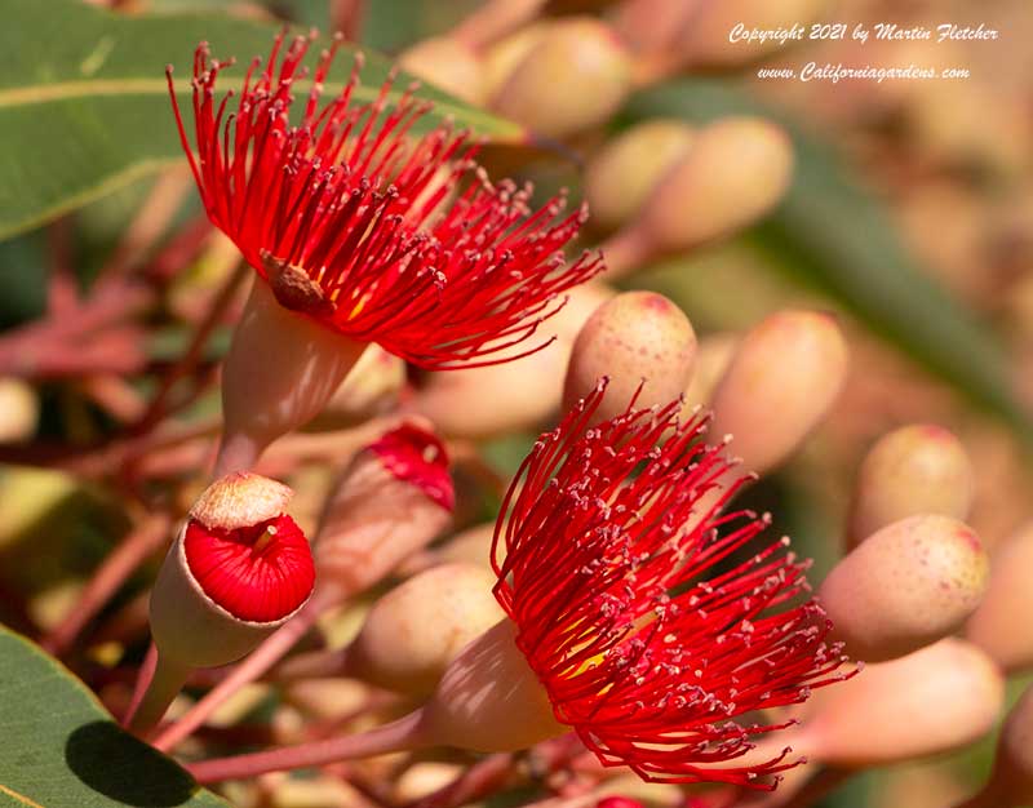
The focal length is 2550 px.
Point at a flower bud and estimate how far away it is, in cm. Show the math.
Pixel: (907, 707)
Endpoints: (793, 746), (1002, 676)
Apparent size = √((1002 - 793)² + (746 - 676)²) = 220 px
Actual size ≈ 2.2 cm
Distance = focal length × actual size / apparent size = 2550 × 2.2 / 220 = 25.5 cm
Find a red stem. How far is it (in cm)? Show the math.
Pixel: (318, 751)
Endpoints: (194, 775), (424, 731)
Apparent size = √((424 - 194)² + (775 - 731)²) = 234 px
Actual size ≈ 2.1 cm
Distance = focal length × actual size / apparent size = 2550 × 2.1 / 234 = 22.9 cm
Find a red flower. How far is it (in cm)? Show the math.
Pixel: (376, 213)
Endpoints: (171, 89), (542, 318)
Apparent size = √((542 - 171)² + (318 - 89)²) = 436 px
Actual size ≈ 4.1 cm
Distance = focal length × actual size / apparent size = 2550 × 4.1 / 436 = 24.0 cm
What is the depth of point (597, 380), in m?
0.24
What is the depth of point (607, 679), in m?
0.22
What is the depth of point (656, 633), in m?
0.23
